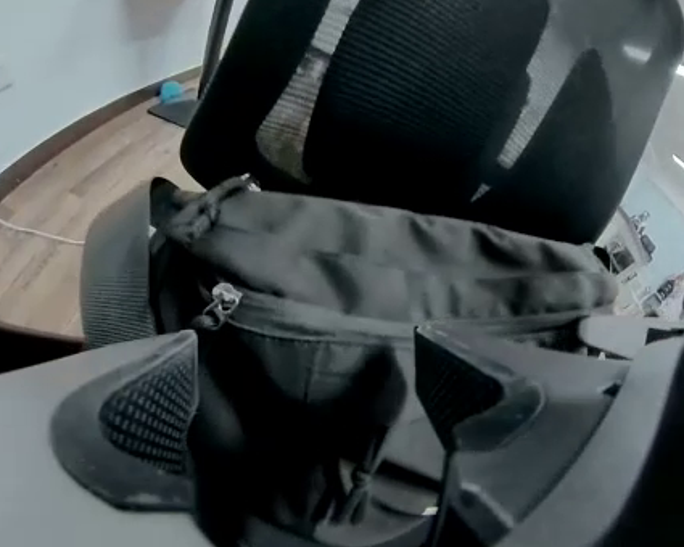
Is the spot at pixel (x=107, y=198) further back in the scene than the spot at pixel (x=163, y=52)?
1. Yes 2. No
2. No
What distance is the spot at pixel (x=103, y=200) from the camera at?
1. 102cm 2. 48cm
2. 48cm
What is the distance between the camera and the spot at pixel (x=103, y=106)?
1. 24cm 2. 108cm 3. 51cm 4. 229cm
3. 51cm
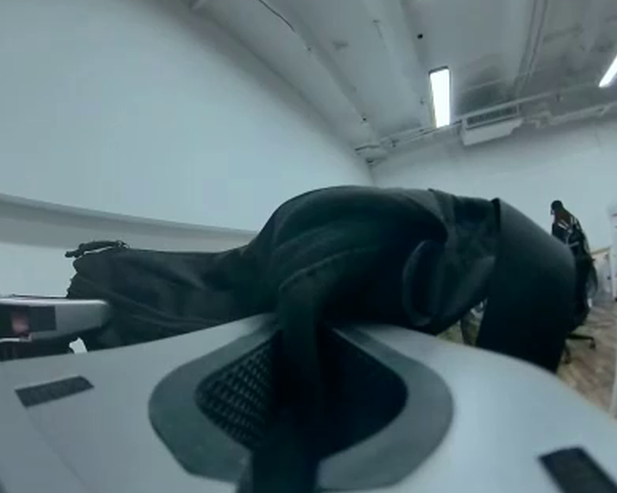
Is the spot at pixel (x=527, y=196) further back in the scene than the spot at pixel (x=176, y=188)?
1. Yes 2. No
1. Yes
What distance is the spot at pixel (x=467, y=26) from the camera at?
1. 35cm 2. 73cm 3. 17cm 4. 154cm
4. 154cm
What is the distance between the camera and the spot at pixel (x=253, y=173)?
1. 318cm 2. 159cm
2. 159cm
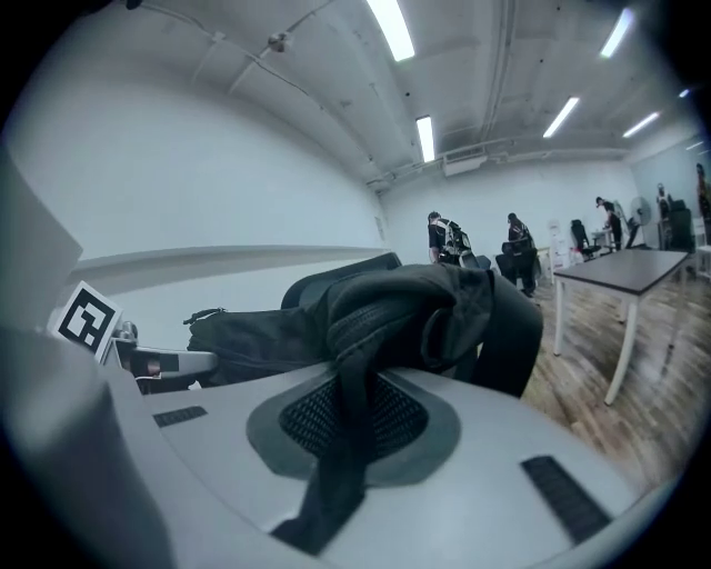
Is the spot at pixel (x=321, y=187) further back in the scene than the spot at pixel (x=372, y=212)?
1. Yes 2. No
2. No
What distance is the spot at pixel (x=269, y=288) from the camera at?
1. 125cm 2. 250cm
1. 125cm
What is the distance between the camera and the spot at pixel (x=487, y=171)?
1. 584cm 2. 285cm
2. 285cm
